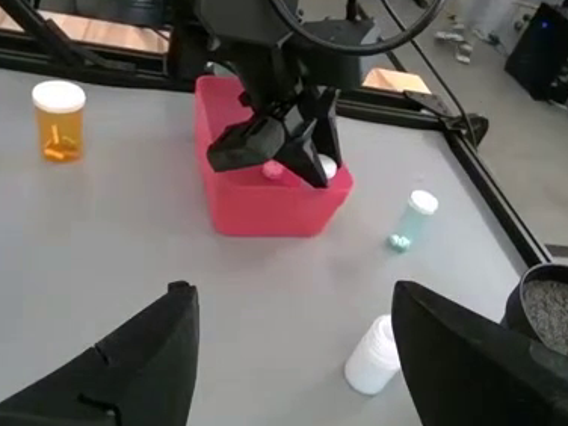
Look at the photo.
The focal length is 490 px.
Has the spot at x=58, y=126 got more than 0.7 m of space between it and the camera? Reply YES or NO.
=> NO
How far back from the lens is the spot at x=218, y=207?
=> about 0.428 m
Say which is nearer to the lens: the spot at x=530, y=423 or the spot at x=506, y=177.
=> the spot at x=530, y=423
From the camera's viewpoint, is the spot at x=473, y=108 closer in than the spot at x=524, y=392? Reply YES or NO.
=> NO
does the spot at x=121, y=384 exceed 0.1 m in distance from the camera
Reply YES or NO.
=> NO
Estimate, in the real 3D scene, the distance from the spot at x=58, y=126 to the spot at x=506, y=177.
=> about 2.246 m
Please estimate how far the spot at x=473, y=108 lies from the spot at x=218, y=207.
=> about 2.680 m
